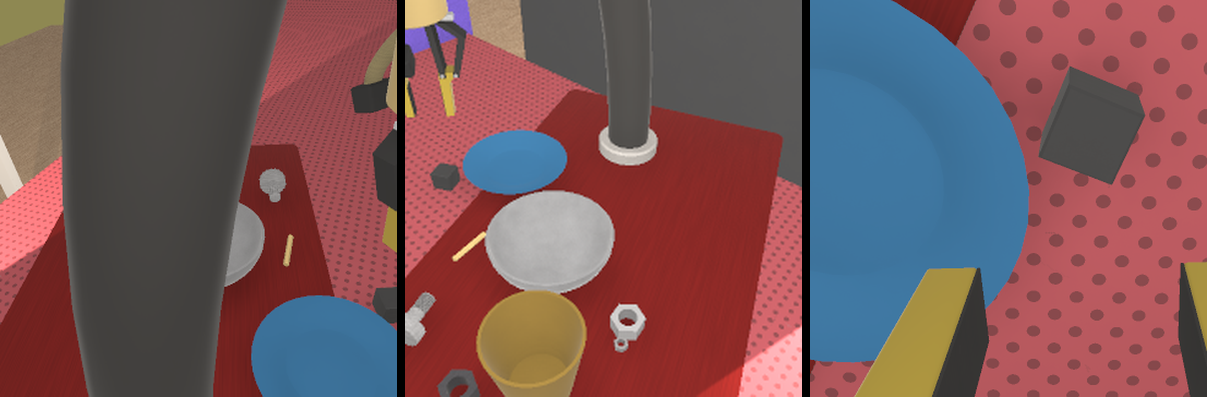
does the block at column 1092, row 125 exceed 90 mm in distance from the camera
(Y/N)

Y

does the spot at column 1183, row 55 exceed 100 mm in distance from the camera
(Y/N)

Y

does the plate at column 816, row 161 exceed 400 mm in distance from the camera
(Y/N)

N

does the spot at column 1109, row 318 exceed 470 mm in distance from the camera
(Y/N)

N

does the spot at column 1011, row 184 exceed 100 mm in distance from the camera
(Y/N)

Y

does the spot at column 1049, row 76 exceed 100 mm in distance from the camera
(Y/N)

Y

